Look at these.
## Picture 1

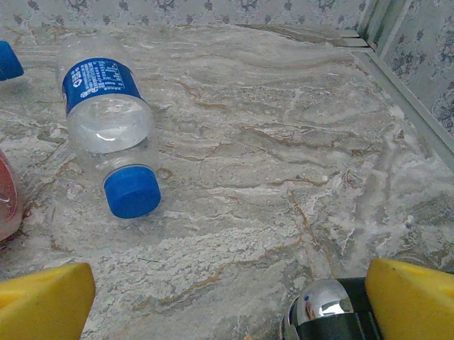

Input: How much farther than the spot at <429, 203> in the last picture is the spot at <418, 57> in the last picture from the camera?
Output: 0.165 m
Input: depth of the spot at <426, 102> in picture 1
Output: 0.356 m
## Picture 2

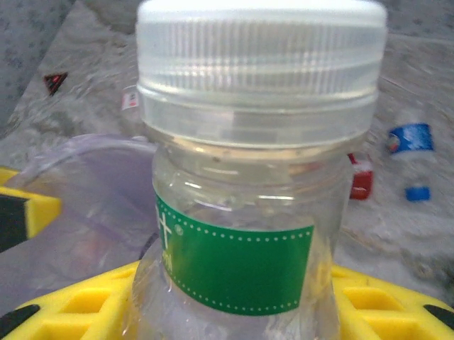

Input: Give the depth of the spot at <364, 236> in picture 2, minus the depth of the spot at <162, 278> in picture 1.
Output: 0.272 m
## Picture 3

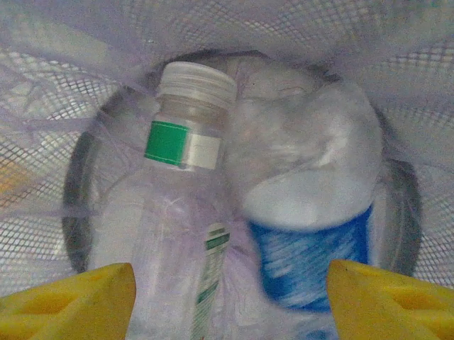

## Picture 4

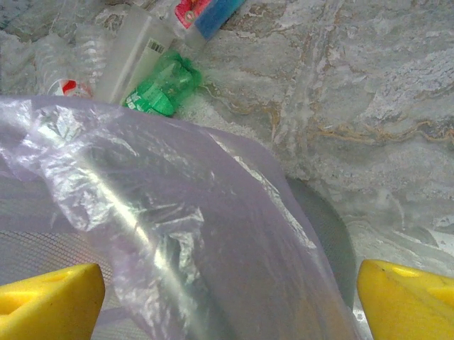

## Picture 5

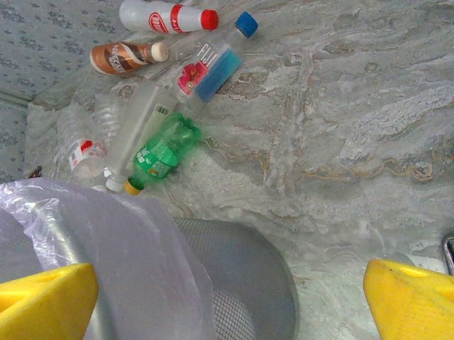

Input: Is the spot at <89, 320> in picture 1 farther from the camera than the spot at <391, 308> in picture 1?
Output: Yep
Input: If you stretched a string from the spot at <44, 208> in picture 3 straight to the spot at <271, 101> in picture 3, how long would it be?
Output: 0.170 m
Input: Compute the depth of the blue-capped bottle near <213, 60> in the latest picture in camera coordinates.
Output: 0.402 m
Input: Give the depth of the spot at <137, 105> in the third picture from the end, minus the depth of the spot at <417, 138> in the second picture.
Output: -0.229 m
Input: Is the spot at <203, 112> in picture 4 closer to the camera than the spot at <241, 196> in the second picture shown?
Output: Nope
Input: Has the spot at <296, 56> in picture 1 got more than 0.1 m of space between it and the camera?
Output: Yep
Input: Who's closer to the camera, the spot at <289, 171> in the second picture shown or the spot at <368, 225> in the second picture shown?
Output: The spot at <289, 171> in the second picture shown
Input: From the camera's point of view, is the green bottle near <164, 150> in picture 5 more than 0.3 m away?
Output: Yep
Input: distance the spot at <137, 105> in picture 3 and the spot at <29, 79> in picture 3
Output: 0.071 m
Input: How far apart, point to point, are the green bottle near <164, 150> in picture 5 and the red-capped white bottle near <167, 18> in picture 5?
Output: 0.240 m
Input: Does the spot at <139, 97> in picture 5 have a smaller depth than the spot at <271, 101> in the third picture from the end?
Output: Nope
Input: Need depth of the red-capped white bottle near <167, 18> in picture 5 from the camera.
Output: 0.477 m
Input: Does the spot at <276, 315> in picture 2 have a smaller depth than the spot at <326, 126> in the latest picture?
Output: Yep
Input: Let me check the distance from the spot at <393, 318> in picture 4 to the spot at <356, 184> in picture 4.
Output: 0.237 m
